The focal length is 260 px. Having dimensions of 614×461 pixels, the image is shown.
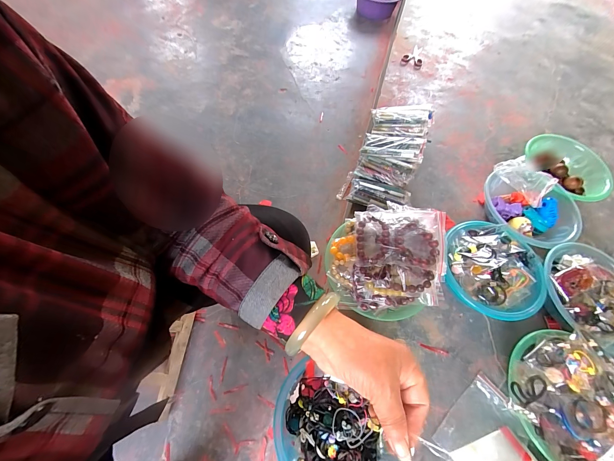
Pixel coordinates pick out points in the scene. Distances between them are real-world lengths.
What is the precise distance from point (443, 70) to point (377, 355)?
1192 millimetres

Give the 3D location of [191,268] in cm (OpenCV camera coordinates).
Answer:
(-12.1, 4.0, 27.8)

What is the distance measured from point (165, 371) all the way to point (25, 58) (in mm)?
708

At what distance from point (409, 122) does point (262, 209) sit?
1.908 ft

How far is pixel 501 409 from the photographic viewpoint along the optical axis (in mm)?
515

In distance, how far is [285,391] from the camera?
46.7 cm

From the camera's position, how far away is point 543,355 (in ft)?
1.599

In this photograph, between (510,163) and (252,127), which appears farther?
(252,127)

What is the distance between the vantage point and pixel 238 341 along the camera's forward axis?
718mm

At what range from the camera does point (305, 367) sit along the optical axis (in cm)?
46.7

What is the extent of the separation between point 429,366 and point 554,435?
0.203m

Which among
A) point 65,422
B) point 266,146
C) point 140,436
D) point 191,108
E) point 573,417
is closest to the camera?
point 65,422

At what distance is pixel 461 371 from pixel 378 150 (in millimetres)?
554

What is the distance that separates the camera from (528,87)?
101.2cm

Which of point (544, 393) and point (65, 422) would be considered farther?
point (544, 393)

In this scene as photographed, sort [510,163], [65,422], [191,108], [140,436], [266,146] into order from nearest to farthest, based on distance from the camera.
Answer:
[65,422], [140,436], [510,163], [266,146], [191,108]

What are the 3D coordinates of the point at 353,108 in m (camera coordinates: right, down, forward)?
(0.209, -0.548, 1.185)

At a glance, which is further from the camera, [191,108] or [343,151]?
[191,108]

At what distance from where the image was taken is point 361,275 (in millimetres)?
512

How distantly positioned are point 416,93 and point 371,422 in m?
1.040

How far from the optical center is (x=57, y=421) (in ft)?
0.584

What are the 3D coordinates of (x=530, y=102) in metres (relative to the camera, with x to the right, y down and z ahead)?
(0.821, -0.470, 0.963)

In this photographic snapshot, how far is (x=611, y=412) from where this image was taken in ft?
1.444
